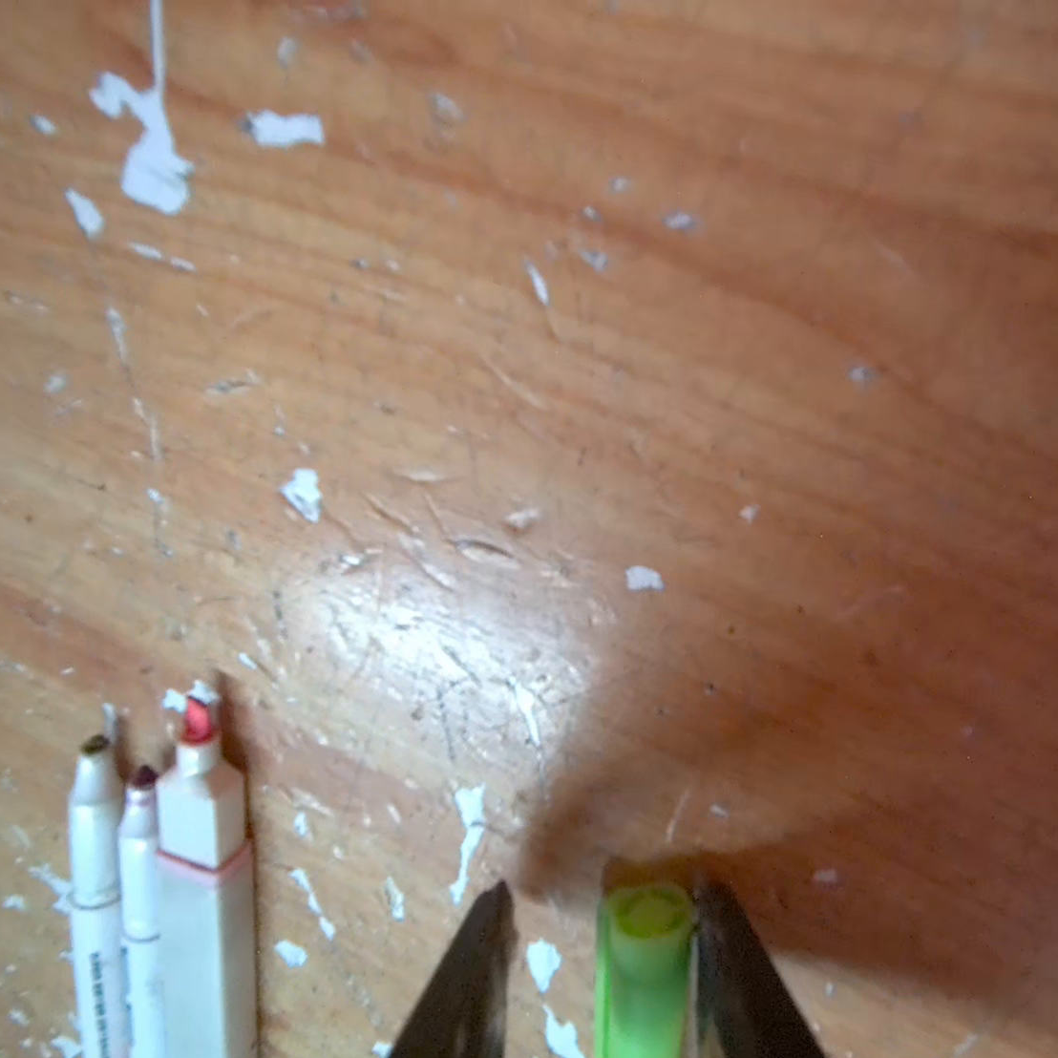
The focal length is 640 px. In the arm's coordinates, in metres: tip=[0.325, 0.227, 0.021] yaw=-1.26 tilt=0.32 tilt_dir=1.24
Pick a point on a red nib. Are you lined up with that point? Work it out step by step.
Red nib: pixel (200, 722)
Where the gripper would land: (597, 917)
Error right in the picture ≈ -0.065 m
Error up in the picture ≈ 0.023 m
Picture right, in the arm's axes = (cos(yaw), sin(yaw)) = (cos(-1.26), sin(-1.26)) = (0.306, -0.952)
Picture up, in the arm's axes = (-sin(yaw), cos(yaw)) = (0.952, 0.306)
Move = error right × picture right + error up × picture up = -0.065 × (0.306, -0.952) + 0.023 × (0.952, 0.306) = (0.002, 0.069) m
Goal = tip + move = (0.325, 0.227) + (0.002, 0.069) = (0.327, 0.296) m
Length of the move = √(0.002² + 0.069²) = 0.069 m
Lined up (within 0.02 m)? 0.069 ≥ 0.02, so no
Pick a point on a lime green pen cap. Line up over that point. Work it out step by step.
Lime green pen cap: pixel (645, 917)
Where the gripper would land: (597, 917)
Error right in the picture ≈ 0.007 m
Error up in the picture ≈ 0.003 m
Picture right, in the arm's axes = (cos(yaw), sin(yaw)) = (cos(-1.26), sin(-1.26)) = (0.306, -0.952)
Picture up, in the arm's axes = (-sin(yaw), cos(yaw)) = (0.952, 0.306)
Move = error right × picture right + error up × picture up = 0.007 × (0.306, -0.952) + 0.003 × (0.952, 0.306) = (0.005, -0.006) m
Goal = tip + move = (0.325, 0.227) + (0.005, -0.006) = (0.330, 0.221) m
Length of the move = √(0.005² + (-0.006)²) = 0.008 m
Already lined up (within 0.02 m)? 0.008 < 0.02, so yes
